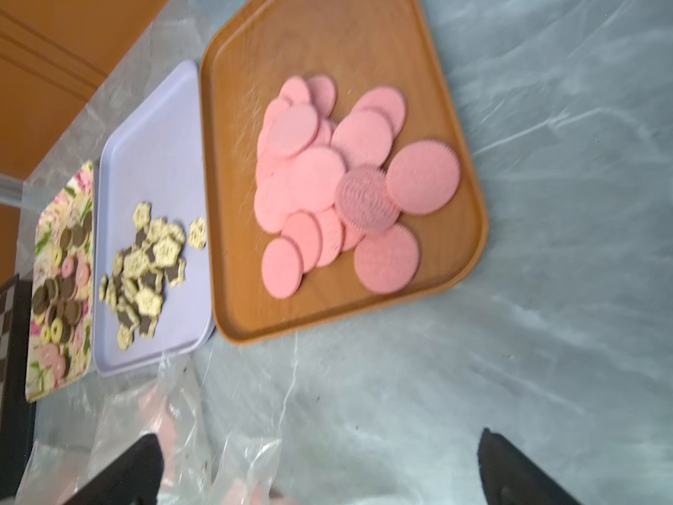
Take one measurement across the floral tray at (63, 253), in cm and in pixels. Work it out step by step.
True size: about 30.0 cm
Edges: (57, 389), (70, 179)
Size in pixels = sqrt((70 - 57)^2 + (389 - 179)^2) = 210 px
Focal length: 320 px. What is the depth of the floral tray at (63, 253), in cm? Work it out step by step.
Depth = focal length * true size / size in pixels = 320 * 30.0 / 210 = 45.7 cm
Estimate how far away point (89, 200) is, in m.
0.49
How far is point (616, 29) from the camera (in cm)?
16.3
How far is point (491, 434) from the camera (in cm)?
9.1
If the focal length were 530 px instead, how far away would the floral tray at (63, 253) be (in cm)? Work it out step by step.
Depth = focal length * true size / size in pixels = 530 * 30.0 / 210 = 75.7 cm
